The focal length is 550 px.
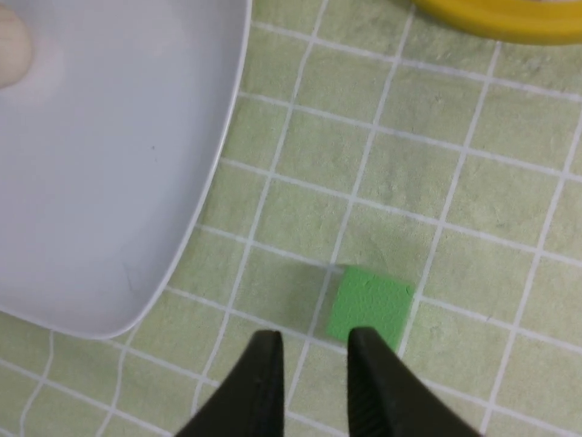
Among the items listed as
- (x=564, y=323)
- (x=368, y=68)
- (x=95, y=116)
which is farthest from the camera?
(x=95, y=116)

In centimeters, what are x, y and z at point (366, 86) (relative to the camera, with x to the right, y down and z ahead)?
(4.1, -7.3, 30.4)

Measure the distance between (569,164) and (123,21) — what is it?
0.866ft

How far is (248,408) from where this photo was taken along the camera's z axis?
0.273 ft

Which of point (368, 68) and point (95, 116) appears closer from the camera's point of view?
point (368, 68)

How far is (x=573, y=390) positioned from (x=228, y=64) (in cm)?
24.3

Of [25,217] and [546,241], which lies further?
[25,217]

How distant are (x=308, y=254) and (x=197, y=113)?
10.4 centimetres

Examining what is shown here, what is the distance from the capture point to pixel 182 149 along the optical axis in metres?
0.320

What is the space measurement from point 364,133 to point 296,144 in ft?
0.125

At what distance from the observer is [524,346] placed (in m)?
0.271

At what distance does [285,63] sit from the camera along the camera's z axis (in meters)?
0.317

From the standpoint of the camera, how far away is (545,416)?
0.871 feet

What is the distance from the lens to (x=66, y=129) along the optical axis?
34.1cm

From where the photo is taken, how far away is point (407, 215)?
29.1 cm

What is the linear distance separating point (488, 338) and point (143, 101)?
0.233 m

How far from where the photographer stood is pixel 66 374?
0.332 m

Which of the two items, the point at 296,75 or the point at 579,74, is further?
the point at 296,75

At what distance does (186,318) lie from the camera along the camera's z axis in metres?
0.316

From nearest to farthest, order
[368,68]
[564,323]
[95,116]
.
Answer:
[564,323], [368,68], [95,116]

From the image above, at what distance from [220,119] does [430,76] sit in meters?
0.116

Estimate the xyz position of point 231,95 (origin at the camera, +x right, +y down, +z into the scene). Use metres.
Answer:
(-0.032, -0.067, 0.301)

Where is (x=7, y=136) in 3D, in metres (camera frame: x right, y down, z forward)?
(-0.179, -0.052, 0.350)
